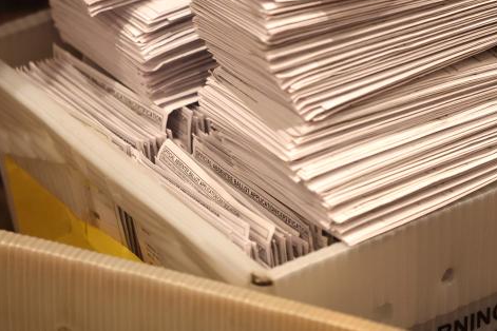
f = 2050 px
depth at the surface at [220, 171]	107.5 centimeters
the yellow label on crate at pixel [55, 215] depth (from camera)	115.4 centimeters
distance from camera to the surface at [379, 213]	100.5 centimeters
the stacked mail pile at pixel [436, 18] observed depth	103.4 centimeters
